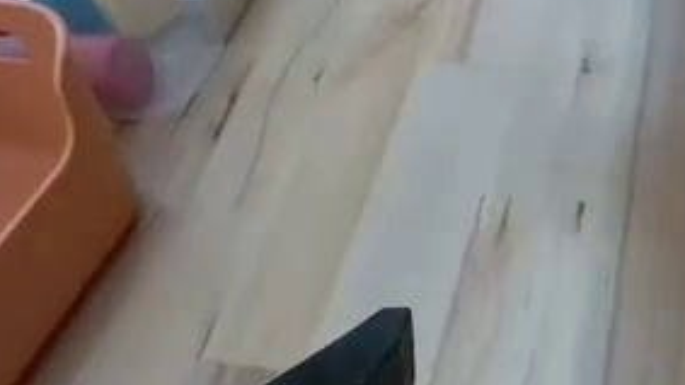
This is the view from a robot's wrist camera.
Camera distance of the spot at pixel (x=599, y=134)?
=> Approximately 286 mm
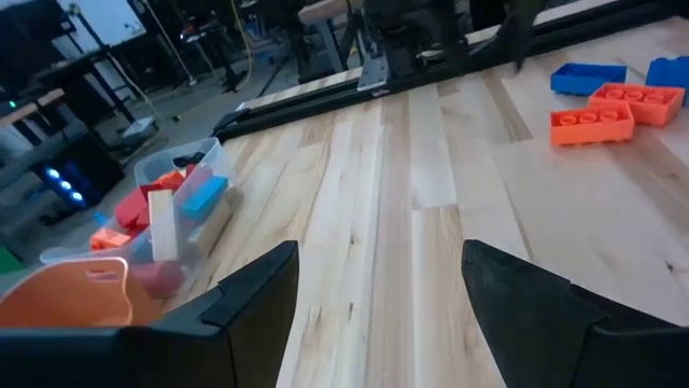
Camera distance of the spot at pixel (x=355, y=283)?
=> Approximately 293 mm
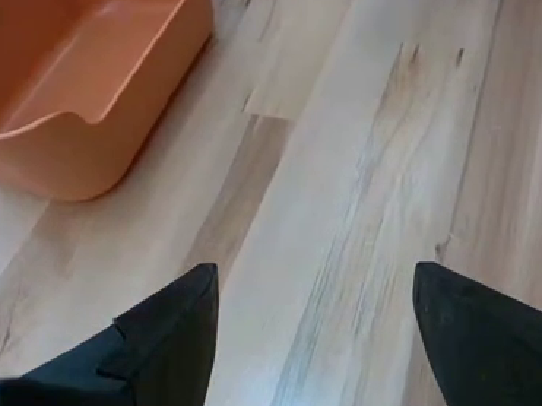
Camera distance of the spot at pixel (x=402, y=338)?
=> Approximately 210 mm
